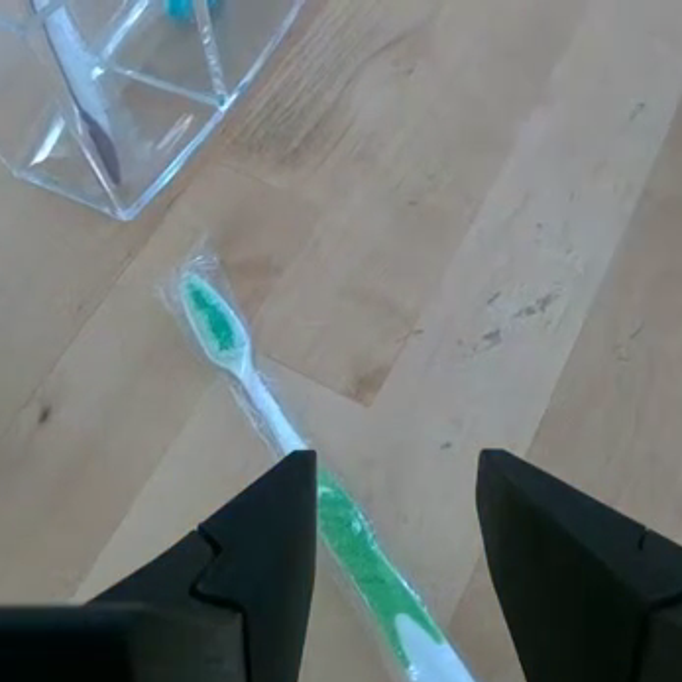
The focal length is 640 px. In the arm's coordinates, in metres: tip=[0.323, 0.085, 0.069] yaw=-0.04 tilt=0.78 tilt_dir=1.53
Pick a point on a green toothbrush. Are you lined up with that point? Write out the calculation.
Green toothbrush: at (437, 675)
Where the gripper would land if lowered vertically: (373, 535)
Gap right in the picture: about 0.014 m
Gap up in the picture: about -0.033 m
Picture right, in the arm's axes = (cos(yaw), sin(yaw)) = (cos(-0.04), sin(-0.04)) = (0.999, -0.040)
Picture up, in the arm's axes = (-sin(yaw), cos(yaw)) = (0.040, 0.999)
Move = gap right * picture right + gap up * picture up = 0.014 * (0.999, -0.040) + (-0.033) * (0.040, 0.999) = (0.013, -0.034) m
Goal = tip + move = (0.323, 0.085) + (0.013, -0.034) = (0.336, 0.051) m
Distance to move = sqrt(0.013^2 + (-0.034)^2) = 0.036 m
Lined up (within 0.02 m)? 0.036 >= 0.02, so no
